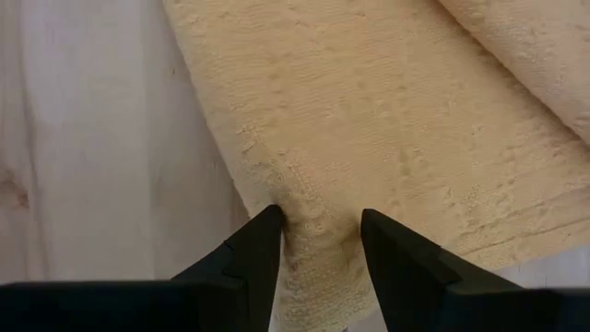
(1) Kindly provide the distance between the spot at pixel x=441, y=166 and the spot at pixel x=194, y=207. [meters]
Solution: 0.113 m
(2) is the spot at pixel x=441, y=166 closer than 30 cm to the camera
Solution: yes
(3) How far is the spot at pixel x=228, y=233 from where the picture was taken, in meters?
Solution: 0.129 m
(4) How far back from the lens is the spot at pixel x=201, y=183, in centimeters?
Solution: 12.5 cm
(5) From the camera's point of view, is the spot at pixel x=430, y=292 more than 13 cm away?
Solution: no
